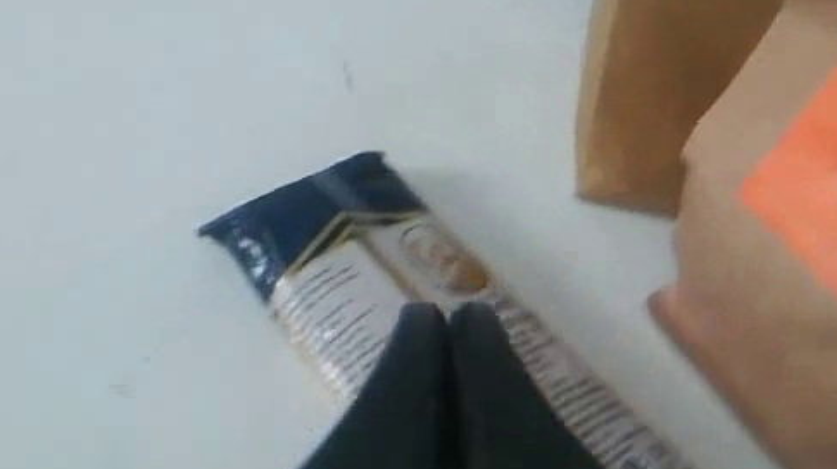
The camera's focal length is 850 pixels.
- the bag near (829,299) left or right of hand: right
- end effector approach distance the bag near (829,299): 13 cm
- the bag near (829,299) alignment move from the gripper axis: right 12 cm, down 7 cm
